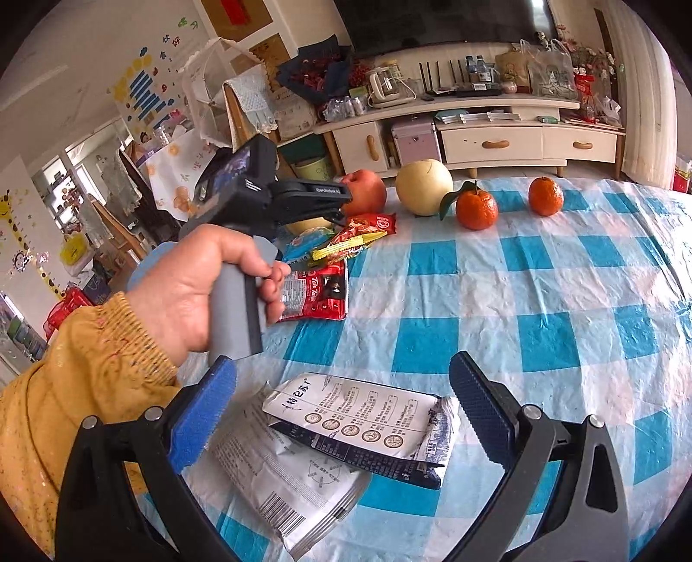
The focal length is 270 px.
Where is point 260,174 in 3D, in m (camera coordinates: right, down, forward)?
(-0.067, -0.089, 0.198)

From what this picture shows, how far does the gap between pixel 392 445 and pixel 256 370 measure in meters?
0.17

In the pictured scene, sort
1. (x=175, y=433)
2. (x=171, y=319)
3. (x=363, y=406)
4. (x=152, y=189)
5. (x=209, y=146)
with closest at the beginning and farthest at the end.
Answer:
(x=175, y=433)
(x=171, y=319)
(x=363, y=406)
(x=152, y=189)
(x=209, y=146)

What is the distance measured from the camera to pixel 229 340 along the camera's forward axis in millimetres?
151

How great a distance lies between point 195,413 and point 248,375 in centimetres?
19.8

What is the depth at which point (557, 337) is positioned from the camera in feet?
0.55

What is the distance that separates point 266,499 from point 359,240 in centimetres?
25.1

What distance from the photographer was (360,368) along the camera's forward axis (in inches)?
8.85

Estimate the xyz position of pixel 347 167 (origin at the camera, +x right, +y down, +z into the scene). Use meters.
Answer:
(0.031, -0.637, 1.384)

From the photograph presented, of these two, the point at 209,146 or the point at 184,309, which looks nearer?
the point at 184,309

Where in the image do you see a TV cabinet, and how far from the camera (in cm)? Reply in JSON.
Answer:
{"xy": [476, 134], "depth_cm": 102.5}

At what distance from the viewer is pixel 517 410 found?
66mm

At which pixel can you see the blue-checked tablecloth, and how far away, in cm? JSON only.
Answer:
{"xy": [519, 303], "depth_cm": 20.8}

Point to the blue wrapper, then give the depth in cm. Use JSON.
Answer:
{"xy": [303, 247], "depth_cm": 29.6}

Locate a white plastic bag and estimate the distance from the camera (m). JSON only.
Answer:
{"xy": [294, 480], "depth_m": 0.142}

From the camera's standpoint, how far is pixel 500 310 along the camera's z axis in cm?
21.3

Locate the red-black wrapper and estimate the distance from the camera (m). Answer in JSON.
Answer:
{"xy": [320, 294], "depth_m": 0.289}

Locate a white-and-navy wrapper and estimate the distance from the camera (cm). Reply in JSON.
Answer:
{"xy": [363, 424], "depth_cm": 15.1}

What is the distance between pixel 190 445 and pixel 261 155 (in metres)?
0.23

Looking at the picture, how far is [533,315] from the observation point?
0.19 meters

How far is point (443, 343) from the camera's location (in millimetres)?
213

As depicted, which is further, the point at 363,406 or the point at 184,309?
the point at 363,406

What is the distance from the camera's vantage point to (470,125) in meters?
1.00
